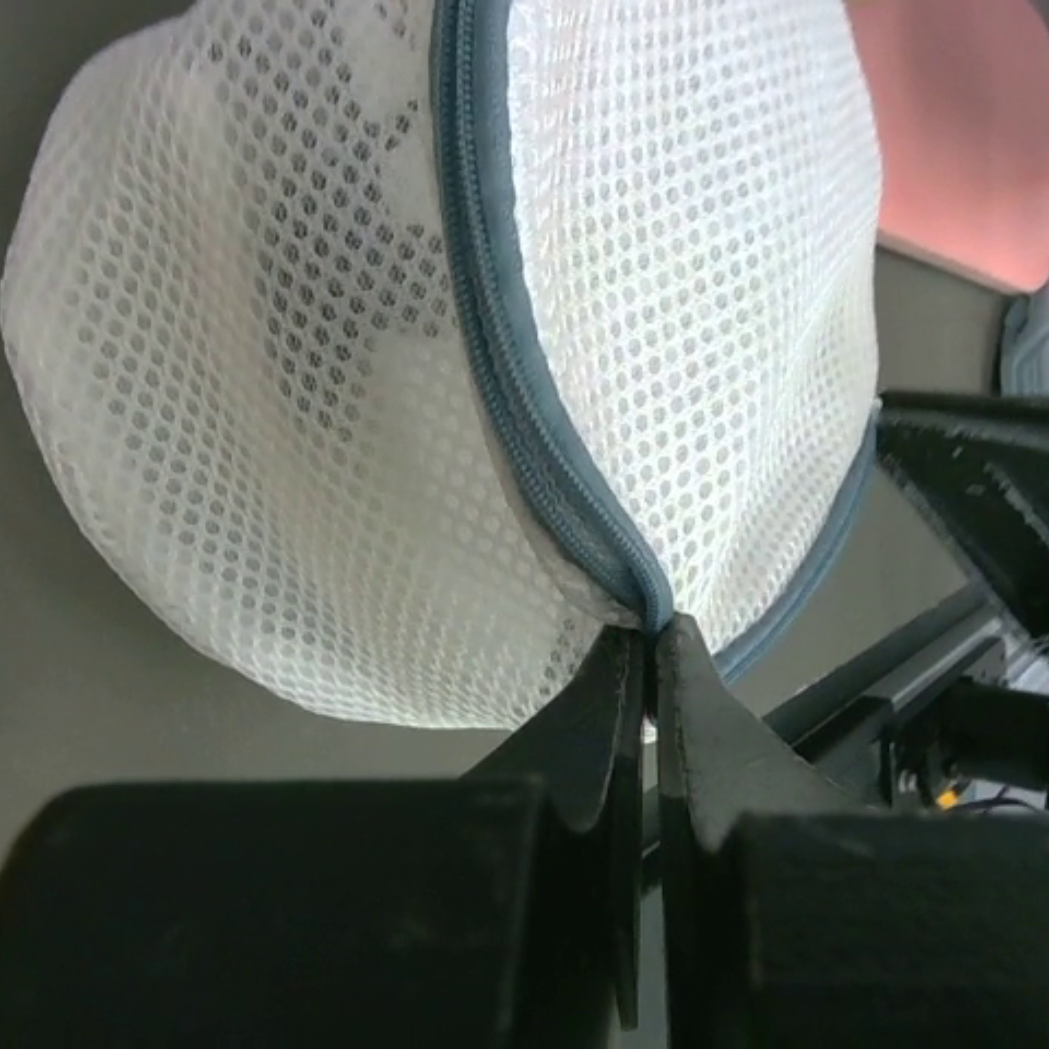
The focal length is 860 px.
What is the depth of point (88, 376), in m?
0.157
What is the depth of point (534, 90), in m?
0.120
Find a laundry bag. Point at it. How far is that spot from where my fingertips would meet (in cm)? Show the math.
Where the fingertips would meet: at (650, 636), depth ≈ 14.9 cm
Laundry bag: at (442, 333), depth ≈ 13.2 cm
Ahead = object depth − fingertip depth = 13.2 − 14.9 = -1.7 cm
Right of the fingertips ≈ -3.2 cm
Down from the fingertips ≈ -4.9 cm
Distance = √(ahead² + right² + down²) = √((-1.7)² + (-3.2)² + (-4.9)²) = 6.1 cm
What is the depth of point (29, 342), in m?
0.158
